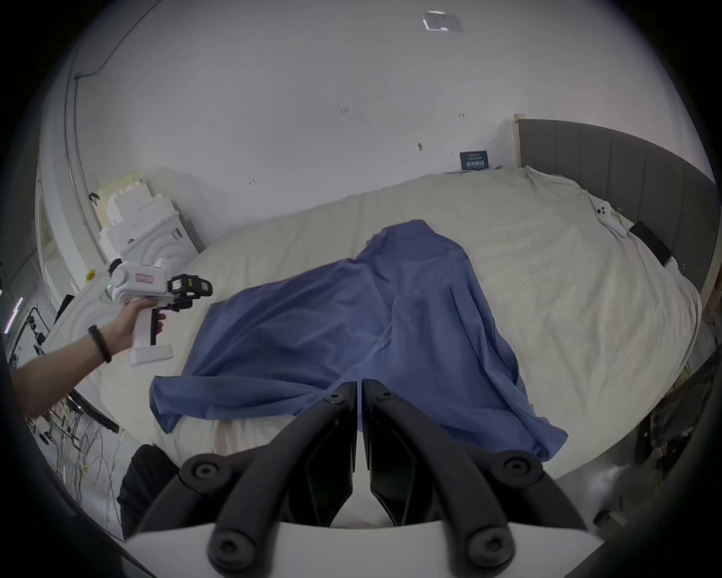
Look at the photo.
Point (401, 204): less than 40 centimetres from camera?
no

Is point (209, 252) nearer than 170 centimetres to the camera or not?
yes

Could you estimate how far point (194, 237) is from the camera? Tell me briefly.
Roughly 126.8 centimetres.

Roughly how far is point (201, 441) from point (209, 252) in the actual scene? Answer in a sentence.
I'd say 110.3 centimetres.

How far would I have to move to get from point (194, 237) to point (401, 204) in a straight line? Tell me briefly.
~151.1 centimetres

Compared with point (379, 142), is point (201, 441) closer to the camera?
yes

